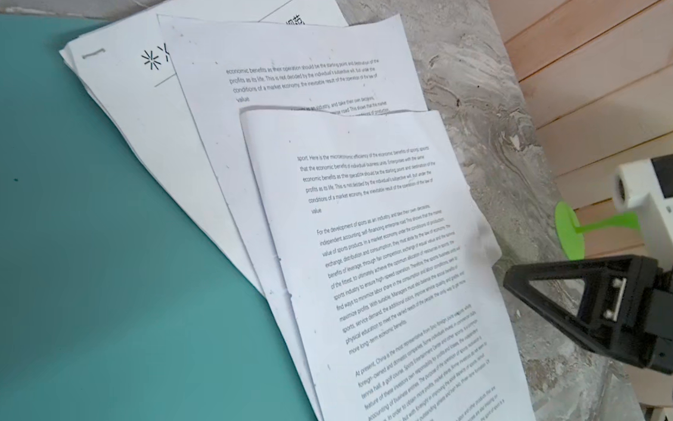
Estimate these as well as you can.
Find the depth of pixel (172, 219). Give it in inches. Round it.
Estimated at 8 inches.
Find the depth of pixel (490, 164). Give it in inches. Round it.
Estimated at 17 inches.
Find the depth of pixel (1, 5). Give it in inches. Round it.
Estimated at 7 inches.
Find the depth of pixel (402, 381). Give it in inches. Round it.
Estimated at 10 inches.
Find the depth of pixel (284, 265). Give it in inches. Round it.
Estimated at 9 inches.
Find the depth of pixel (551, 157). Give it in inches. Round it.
Estimated at 23 inches.
